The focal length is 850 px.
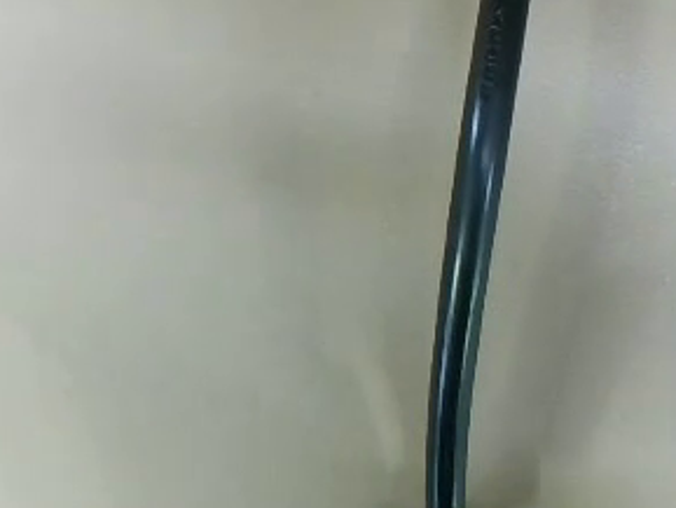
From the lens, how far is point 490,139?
12.4 cm

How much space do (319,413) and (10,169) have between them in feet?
0.232

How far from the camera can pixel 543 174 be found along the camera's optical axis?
5.20 inches

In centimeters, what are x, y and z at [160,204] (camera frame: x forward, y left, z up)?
(14.2, 3.0, 0.9)

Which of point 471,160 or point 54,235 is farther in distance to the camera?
point 54,235

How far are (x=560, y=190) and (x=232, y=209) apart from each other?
2.11 inches

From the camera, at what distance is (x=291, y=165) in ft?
0.451

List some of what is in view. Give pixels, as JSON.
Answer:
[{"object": "cable", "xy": [485, 188]}]

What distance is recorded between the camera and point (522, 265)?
13.6 centimetres

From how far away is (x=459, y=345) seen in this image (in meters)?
0.130

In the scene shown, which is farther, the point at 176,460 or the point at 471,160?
the point at 176,460

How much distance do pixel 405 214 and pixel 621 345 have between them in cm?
4.2

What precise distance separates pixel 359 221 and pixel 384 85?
0.073ft

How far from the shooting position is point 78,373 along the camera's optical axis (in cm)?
15.1

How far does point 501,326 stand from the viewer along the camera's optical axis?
138 millimetres

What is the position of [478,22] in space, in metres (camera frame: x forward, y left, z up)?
(0.122, -0.020, 0.035)

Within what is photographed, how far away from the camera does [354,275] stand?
14.0cm
